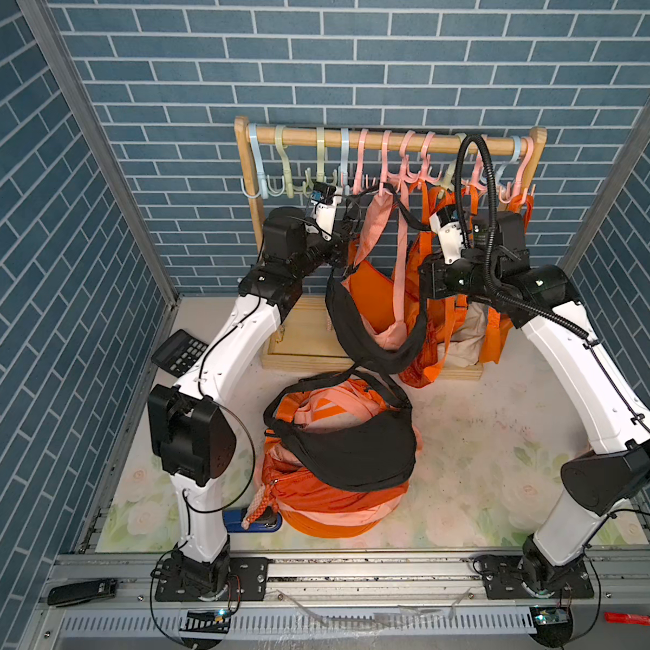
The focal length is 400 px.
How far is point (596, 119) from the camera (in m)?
0.876
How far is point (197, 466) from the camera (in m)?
0.516
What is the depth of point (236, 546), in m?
0.793
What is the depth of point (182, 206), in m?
1.030
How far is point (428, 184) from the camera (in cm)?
79.4
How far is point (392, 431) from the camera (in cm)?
82.7
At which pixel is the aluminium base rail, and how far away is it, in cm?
(643, 603), 77.3 cm
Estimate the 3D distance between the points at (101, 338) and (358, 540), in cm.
72.5
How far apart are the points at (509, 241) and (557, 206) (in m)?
0.633
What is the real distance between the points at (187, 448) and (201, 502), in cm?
9.9
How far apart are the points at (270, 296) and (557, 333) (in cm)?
39.1
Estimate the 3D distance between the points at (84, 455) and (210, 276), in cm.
58.2
